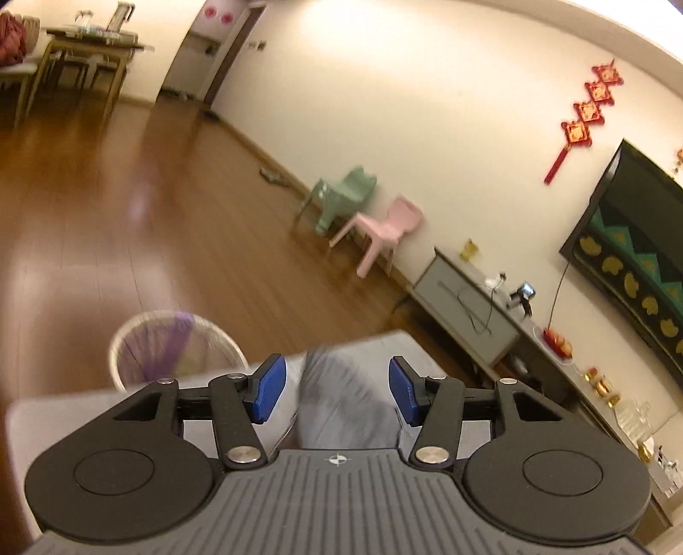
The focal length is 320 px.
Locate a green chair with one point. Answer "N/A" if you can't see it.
342,197

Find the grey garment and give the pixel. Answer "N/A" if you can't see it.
346,401

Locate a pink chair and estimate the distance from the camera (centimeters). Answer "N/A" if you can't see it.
384,231, 213 cm

